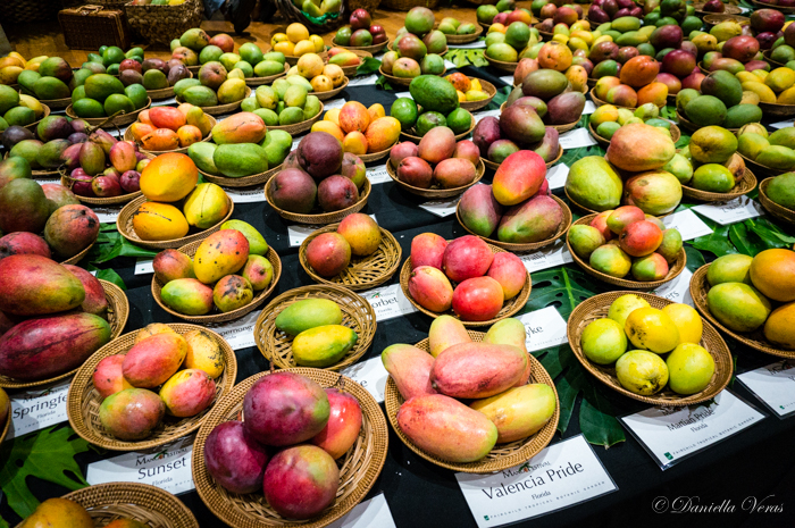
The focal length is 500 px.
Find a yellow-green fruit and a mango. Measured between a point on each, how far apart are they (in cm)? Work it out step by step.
Yellow-green fruit: pixel (519, 410), depth ~ 76.6 cm
Mango: pixel (446, 428), depth ~ 73.3 cm
Difference in the image plane ~ 11.5 cm
Depth difference = 76.6 - 73.3 = 3.3 cm
Straight-line distance = sqrt(difference in the image plane**2 + depth difference**2) = sqrt(11.5**2 + 3.3**2) = 12.0 cm
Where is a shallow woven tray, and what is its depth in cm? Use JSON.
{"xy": [498, 451], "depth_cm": 78.5}
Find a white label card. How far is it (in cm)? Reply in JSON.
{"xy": [689, 426], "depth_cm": 86.1}
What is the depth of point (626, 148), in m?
1.26
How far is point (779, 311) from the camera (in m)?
0.96
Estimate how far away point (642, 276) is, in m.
1.09
